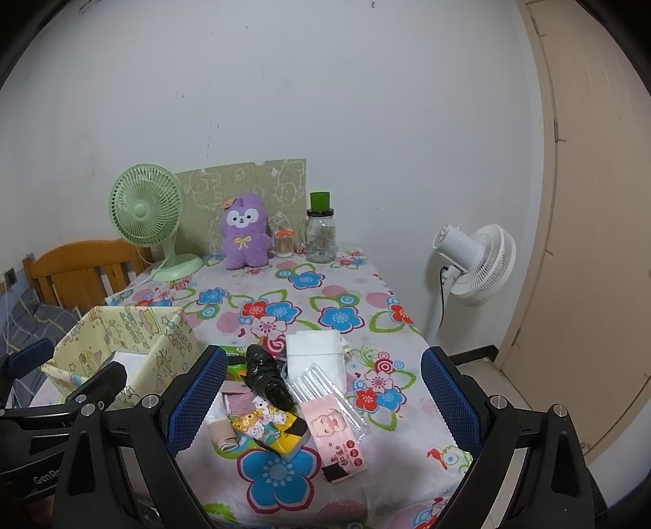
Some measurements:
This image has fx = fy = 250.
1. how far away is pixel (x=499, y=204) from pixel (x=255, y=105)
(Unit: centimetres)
About 97.0 cm apart.
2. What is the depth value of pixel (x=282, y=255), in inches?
It's 28.3 in away.
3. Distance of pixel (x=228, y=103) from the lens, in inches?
Depth: 22.5 in.
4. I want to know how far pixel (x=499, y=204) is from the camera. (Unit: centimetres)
It's roughly 81.1 cm from the lens.
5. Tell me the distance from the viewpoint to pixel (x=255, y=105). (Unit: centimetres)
The camera is 59.0 cm from pixel (x=255, y=105).
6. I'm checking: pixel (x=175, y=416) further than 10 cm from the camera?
no
